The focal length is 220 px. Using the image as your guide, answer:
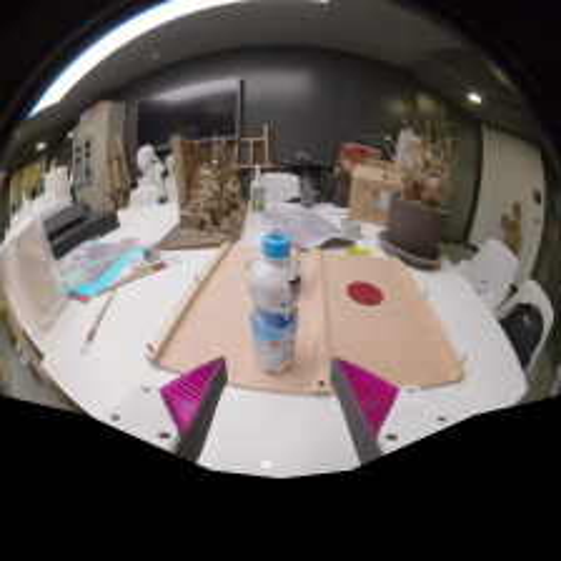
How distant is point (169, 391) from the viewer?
96 millimetres

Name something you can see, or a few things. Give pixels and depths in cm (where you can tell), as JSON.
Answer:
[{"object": "tan board", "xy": [221, 301], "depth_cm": 45.2}, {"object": "clear water bottle", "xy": [274, 296]}]

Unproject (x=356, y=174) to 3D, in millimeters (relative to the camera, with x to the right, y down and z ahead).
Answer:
(343, -482, 878)

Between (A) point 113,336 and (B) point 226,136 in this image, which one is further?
(B) point 226,136

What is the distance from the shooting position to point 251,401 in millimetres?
271

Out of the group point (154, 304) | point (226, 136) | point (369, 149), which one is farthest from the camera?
point (226, 136)

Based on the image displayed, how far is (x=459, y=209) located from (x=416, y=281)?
3641 millimetres

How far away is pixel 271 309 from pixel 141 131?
10.485ft

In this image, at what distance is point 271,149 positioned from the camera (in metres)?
2.24

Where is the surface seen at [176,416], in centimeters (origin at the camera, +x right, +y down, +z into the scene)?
(-4.8, 6.3, 7.6)

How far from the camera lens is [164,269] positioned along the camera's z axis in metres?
0.56

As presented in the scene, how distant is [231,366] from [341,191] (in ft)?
3.90

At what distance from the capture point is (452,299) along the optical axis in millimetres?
483

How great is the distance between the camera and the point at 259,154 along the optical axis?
227.6 centimetres

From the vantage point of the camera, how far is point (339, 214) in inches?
41.46

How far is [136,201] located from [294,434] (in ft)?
7.50

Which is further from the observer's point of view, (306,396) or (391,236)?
(391,236)

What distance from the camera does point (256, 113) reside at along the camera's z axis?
1.99 m
